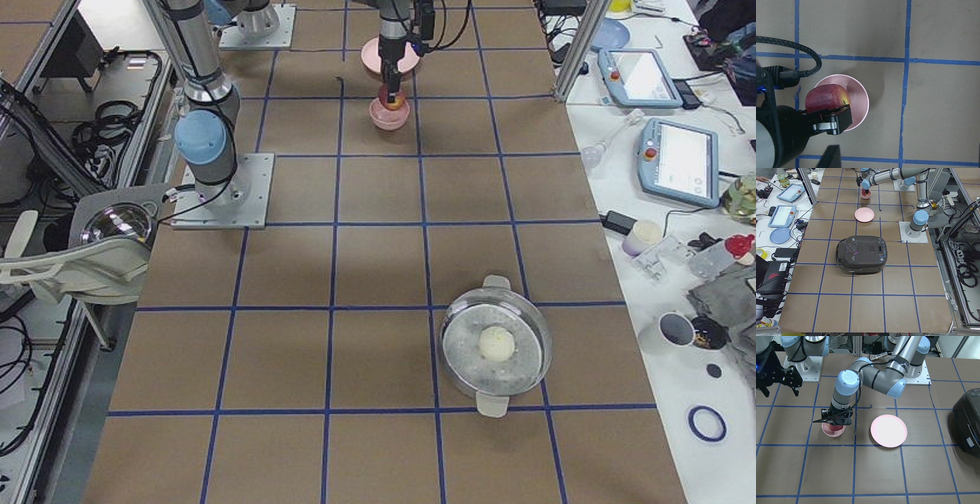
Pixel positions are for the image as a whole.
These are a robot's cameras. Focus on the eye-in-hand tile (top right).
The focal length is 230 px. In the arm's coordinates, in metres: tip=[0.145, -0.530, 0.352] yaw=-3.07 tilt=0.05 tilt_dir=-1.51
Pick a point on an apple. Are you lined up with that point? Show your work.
Apple: at (827, 96)
Where the gripper would land: (898, 83)
Gap right in the picture: about -0.114 m
Gap up in the picture: about 0.003 m
Picture right, in the arm's axes = (cos(yaw), sin(yaw)) = (cos(-3.07), sin(-3.07)) = (-0.997, -0.072)
Picture up, in the arm's axes = (-sin(yaw), cos(yaw)) = (0.072, -0.997)
Move = gap right * picture right + gap up * picture up = -0.114 * (-0.997, -0.072) + 0.003 * (0.072, -0.997) = (0.114, 0.005) m
Target = tip + move = (0.145, -0.530) + (0.114, 0.005) = (0.259, -0.525) m
Distance to move = sqrt(0.114^2 + 0.005^2) = 0.114 m
Lined up (within 0.02 m)? 0.114 >= 0.02, so no
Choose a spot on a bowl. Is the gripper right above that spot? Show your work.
Bowl: at (858, 101)
Where the gripper would land: (898, 83)
Gap right in the picture: about -0.090 m
Gap up in the picture: about -0.038 m
Picture right, in the arm's axes = (cos(yaw), sin(yaw)) = (cos(-3.07), sin(-3.07)) = (-0.997, -0.072)
Picture up, in the arm's axes = (-sin(yaw), cos(yaw)) = (0.072, -0.997)
Move = gap right * picture right + gap up * picture up = -0.090 * (-0.997, -0.072) + (-0.038) * (0.072, -0.997) = (0.087, 0.044) m
Target = tip + move = (0.145, -0.530) + (0.087, 0.044) = (0.232, -0.486) m
Distance to move = sqrt(0.087^2 + 0.044^2) = 0.097 m
Lined up (within 0.02 m)? 0.097 >= 0.02, so no
